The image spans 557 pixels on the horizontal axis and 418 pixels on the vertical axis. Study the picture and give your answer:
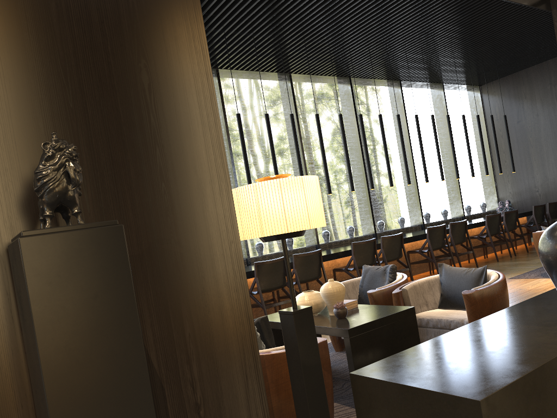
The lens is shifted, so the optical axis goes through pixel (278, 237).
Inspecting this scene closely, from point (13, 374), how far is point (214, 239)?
0.72 metres

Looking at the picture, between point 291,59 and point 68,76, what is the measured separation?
7080mm

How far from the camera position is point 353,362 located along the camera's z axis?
106 inches

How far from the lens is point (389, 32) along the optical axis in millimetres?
7598

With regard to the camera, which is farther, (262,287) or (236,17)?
(236,17)

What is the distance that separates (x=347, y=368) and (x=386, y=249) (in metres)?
3.54

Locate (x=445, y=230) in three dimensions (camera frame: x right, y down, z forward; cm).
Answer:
(269, -11, 774)

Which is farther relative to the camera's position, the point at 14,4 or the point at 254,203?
the point at 254,203

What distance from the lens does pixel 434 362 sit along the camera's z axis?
6.14ft

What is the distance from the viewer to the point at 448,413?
154cm

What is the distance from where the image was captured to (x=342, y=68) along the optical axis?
8962 millimetres

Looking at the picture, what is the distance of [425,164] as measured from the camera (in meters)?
8.82

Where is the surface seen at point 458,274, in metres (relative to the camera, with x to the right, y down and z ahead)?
(1.32, 0.27, 3.54)

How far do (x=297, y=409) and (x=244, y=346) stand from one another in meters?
0.49

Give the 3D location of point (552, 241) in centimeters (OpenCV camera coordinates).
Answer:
(118, 2, 208)

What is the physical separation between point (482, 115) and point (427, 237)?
6.26 meters

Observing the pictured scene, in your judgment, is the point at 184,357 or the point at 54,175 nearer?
the point at 54,175

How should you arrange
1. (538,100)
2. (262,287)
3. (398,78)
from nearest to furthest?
(262,287) < (398,78) < (538,100)

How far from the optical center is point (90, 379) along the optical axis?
1142 mm

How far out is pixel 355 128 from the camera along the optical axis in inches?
379

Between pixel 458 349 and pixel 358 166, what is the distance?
790cm

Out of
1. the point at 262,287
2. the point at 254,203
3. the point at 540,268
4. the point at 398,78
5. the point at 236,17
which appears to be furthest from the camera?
the point at 398,78

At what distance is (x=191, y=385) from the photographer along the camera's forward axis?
159cm
